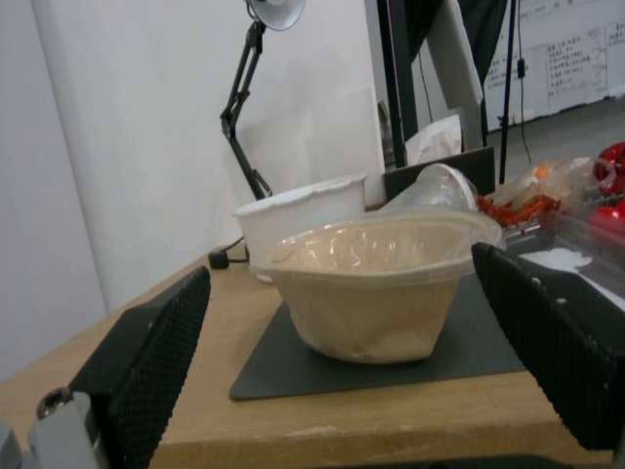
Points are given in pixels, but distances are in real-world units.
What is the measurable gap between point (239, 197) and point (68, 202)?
19.28 inches

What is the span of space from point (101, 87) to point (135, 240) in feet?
1.107

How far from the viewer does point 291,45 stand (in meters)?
0.783

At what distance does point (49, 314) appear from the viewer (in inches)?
31.41

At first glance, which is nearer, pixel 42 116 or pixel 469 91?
pixel 42 116

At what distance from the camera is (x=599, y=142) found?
242.0cm

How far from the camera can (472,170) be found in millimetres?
656

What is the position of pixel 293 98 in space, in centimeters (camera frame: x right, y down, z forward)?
(-4.4, -26.6, 80.1)

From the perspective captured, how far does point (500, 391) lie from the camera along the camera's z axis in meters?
0.183

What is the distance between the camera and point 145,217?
93.2 centimetres

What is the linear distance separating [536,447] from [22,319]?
3.226 ft

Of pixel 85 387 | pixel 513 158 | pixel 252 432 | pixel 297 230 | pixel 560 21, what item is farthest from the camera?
pixel 513 158

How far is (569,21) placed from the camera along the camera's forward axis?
2131 millimetres

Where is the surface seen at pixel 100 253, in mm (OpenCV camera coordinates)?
(-655, 32, 977)

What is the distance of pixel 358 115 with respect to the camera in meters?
0.736

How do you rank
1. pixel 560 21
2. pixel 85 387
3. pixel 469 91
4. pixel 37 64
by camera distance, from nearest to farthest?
pixel 85 387, pixel 37 64, pixel 469 91, pixel 560 21

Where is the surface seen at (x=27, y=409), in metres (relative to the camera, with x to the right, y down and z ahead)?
(-0.281, 0.126, 0.311)

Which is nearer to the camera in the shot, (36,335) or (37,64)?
(36,335)

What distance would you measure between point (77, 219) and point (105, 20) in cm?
42.5

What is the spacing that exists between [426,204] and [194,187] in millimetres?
707

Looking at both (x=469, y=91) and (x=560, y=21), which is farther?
(x=560, y=21)

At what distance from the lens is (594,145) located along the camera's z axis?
7.974 feet

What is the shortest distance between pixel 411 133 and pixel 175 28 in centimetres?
66.9
